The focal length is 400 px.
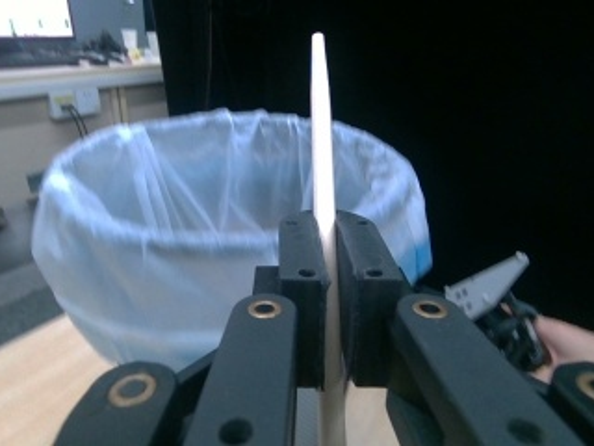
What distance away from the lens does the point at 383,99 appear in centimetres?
116.9

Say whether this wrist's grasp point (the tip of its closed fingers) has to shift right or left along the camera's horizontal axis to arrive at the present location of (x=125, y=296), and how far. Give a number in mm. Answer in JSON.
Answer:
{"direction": "left", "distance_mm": 89}

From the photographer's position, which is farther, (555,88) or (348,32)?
(348,32)

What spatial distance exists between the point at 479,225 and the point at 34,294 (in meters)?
1.52

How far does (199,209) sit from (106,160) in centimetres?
9.5

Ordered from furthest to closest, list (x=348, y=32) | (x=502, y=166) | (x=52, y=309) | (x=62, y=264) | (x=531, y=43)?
(x=52, y=309) → (x=348, y=32) → (x=502, y=166) → (x=531, y=43) → (x=62, y=264)

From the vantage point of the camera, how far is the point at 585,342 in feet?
1.20

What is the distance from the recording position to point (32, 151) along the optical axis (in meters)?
1.34

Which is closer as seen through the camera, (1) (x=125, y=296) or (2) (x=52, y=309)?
(1) (x=125, y=296)

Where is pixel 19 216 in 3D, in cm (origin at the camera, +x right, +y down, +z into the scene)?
(-137.0, -3.2, 192.7)

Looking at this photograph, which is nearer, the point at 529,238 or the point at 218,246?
the point at 218,246

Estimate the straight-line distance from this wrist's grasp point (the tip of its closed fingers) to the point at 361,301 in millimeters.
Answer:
37

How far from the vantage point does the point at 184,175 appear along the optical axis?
36.0cm

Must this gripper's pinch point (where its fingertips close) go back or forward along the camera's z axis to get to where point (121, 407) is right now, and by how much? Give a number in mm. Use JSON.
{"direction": "back", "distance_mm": 62}

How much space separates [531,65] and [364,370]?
1.04 m

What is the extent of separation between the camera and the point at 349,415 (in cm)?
41.4

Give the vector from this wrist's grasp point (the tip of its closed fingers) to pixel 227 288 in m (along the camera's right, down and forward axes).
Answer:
(-0.038, 0.023, 0.072)

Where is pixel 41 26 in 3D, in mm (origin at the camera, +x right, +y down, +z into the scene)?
(-1005, -771, 1537)

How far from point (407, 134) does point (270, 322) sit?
1.17 m

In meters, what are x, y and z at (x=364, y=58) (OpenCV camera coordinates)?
(0.193, -0.471, 1.161)

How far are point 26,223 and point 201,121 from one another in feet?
6.35

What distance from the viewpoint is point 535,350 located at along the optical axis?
0.38 metres

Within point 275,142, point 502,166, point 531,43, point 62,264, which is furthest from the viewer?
point 502,166

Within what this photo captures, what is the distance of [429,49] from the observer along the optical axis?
1.03 meters

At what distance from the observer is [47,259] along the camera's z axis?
210 millimetres

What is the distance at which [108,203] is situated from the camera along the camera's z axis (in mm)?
301

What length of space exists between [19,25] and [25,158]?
56.5cm
